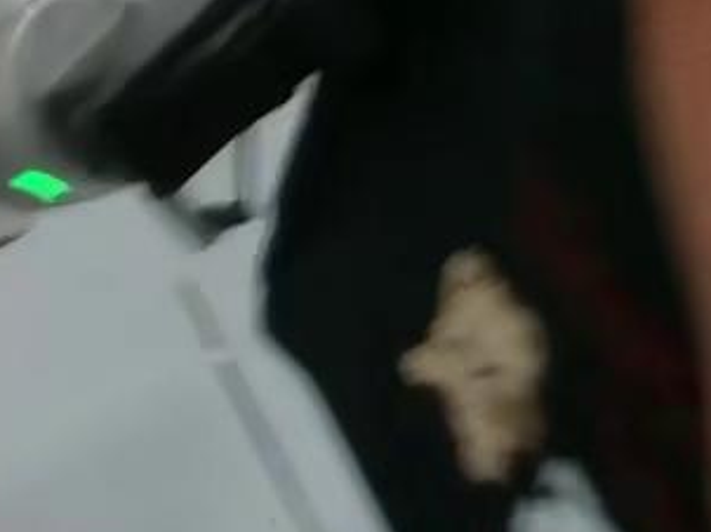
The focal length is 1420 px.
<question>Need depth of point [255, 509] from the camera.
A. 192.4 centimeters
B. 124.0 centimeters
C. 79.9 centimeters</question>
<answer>C. 79.9 centimeters</answer>
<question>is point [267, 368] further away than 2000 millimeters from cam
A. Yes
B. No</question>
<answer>B. No</answer>
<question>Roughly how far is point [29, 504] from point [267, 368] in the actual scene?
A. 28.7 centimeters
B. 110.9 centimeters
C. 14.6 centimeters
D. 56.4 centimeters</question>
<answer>C. 14.6 centimeters</answer>
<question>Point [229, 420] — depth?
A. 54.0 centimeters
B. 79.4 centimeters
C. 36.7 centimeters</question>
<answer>B. 79.4 centimeters</answer>
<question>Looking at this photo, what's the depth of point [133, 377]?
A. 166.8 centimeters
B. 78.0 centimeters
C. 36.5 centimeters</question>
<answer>B. 78.0 centimeters</answer>
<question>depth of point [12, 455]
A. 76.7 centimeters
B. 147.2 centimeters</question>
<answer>A. 76.7 centimeters</answer>
